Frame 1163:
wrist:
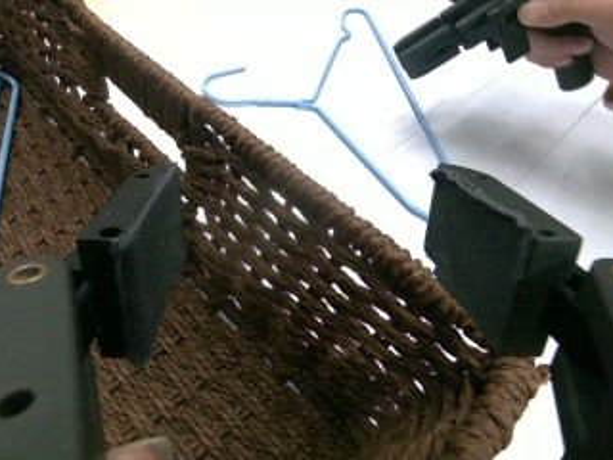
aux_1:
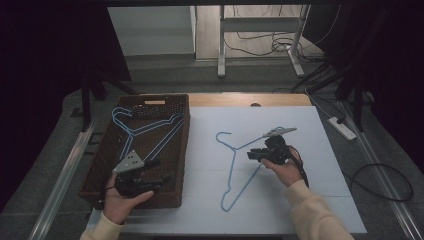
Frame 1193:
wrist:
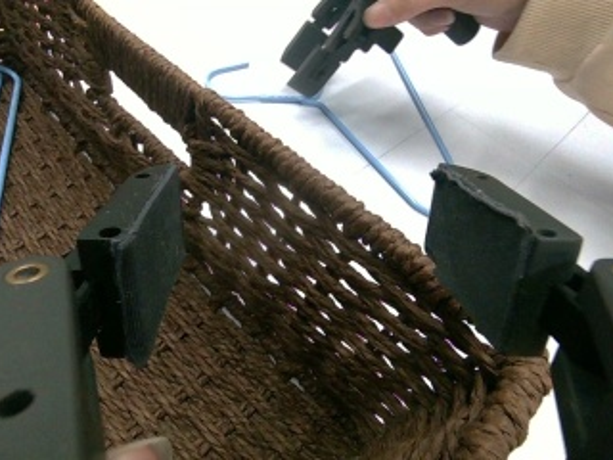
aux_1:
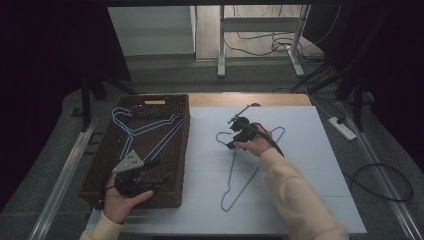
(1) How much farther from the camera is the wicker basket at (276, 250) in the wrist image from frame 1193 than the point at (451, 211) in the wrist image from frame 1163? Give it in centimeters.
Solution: 6.6 centimeters
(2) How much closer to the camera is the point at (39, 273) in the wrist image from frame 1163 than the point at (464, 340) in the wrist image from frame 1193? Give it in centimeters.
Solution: 5.5 centimeters
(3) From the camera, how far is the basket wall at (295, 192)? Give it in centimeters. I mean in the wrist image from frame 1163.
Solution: 14.6 centimeters
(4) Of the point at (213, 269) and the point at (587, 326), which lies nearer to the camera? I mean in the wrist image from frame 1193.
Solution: The point at (587, 326)
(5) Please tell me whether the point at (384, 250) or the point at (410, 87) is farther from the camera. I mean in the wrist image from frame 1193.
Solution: The point at (410, 87)
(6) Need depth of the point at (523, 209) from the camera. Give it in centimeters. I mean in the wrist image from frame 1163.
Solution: 8.7 centimeters
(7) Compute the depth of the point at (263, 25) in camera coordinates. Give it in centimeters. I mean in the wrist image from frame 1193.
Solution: 43.2 centimeters
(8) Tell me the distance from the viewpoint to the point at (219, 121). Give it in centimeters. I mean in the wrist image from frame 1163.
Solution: 15.9 centimeters
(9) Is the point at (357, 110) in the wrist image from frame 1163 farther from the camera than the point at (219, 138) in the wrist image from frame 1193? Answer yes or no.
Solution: Yes
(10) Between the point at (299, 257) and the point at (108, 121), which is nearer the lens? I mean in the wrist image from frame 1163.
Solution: The point at (299, 257)
